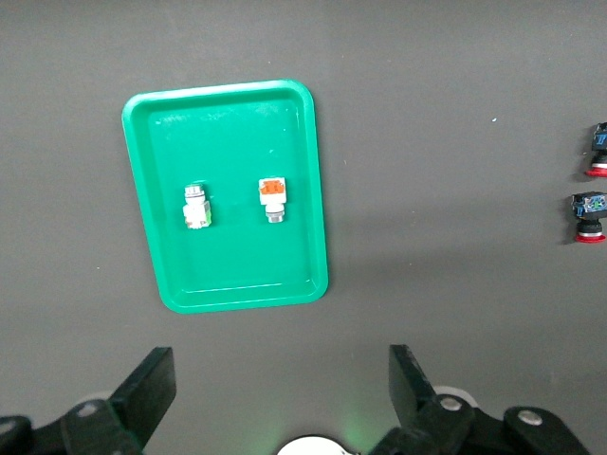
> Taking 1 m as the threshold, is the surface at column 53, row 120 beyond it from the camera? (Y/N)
N
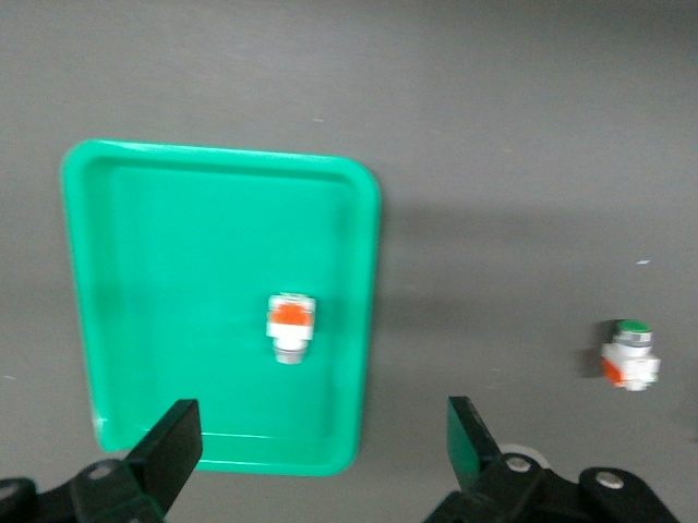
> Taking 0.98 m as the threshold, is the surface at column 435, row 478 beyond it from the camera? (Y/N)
N
